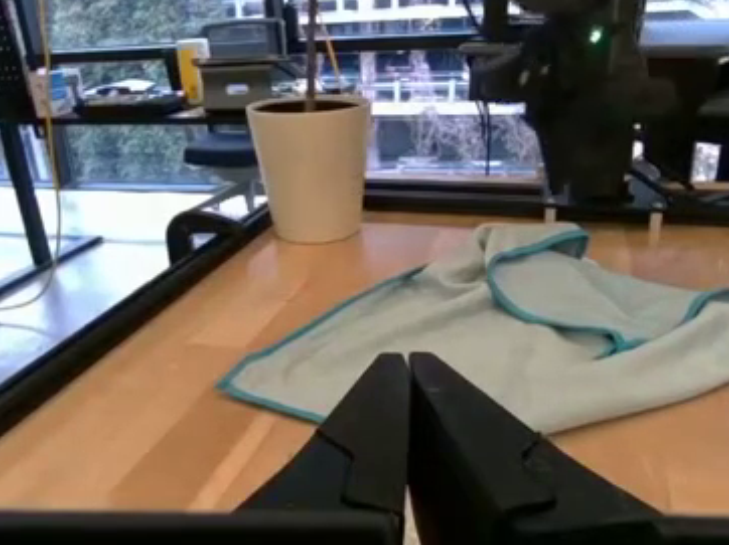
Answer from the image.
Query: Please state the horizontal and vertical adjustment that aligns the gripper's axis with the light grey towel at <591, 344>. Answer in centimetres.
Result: right by 15.9 cm and down by 14.7 cm
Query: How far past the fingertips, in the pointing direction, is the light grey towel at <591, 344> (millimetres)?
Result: around 316 mm
